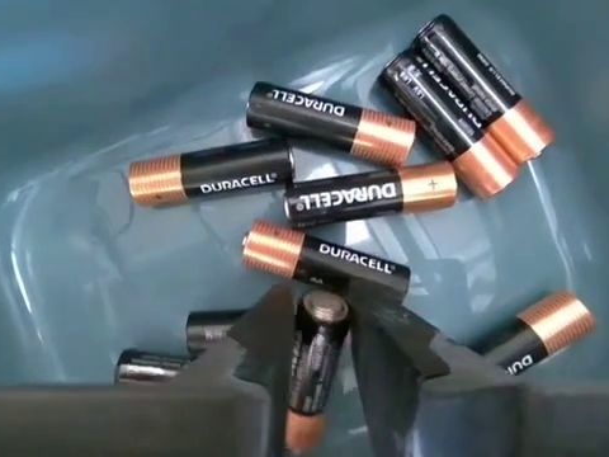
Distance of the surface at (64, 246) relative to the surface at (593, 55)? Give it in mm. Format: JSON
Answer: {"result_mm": 160}
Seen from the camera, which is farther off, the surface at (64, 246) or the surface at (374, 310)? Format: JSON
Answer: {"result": "surface at (64, 246)"}
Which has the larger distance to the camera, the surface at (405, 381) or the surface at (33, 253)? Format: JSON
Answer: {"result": "surface at (33, 253)"}
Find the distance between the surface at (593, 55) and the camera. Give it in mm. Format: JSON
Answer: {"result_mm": 110}
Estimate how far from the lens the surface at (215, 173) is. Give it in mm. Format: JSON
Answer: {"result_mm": 114}
